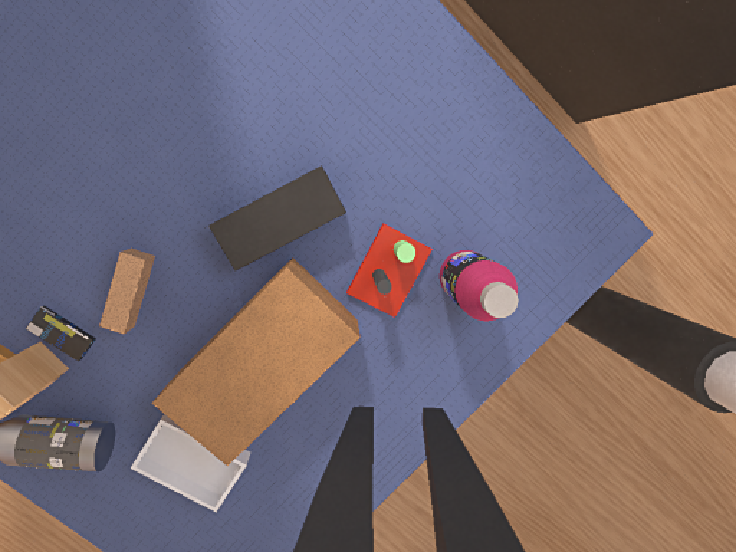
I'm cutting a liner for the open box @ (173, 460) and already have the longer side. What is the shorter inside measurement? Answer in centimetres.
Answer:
6.0
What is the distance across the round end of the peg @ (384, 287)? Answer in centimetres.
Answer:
1.5
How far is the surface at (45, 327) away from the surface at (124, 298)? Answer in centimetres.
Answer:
10.2
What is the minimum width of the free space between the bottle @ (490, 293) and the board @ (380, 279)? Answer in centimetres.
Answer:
2.0
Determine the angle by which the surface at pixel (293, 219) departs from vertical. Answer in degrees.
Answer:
90
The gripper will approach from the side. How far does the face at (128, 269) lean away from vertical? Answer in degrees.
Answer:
90
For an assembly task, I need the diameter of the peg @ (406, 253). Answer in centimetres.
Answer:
1.9
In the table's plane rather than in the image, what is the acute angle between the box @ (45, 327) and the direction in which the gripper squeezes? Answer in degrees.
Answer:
36
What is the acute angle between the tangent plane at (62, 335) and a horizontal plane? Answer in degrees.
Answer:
0
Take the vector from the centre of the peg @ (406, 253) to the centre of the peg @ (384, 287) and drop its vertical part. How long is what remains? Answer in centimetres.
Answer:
3.8
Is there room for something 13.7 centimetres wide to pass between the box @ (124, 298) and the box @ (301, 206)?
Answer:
No
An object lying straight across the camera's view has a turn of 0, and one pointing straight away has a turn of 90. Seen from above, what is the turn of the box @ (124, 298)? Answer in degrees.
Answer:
70
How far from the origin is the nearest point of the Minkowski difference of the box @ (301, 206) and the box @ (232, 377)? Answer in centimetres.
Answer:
1.8
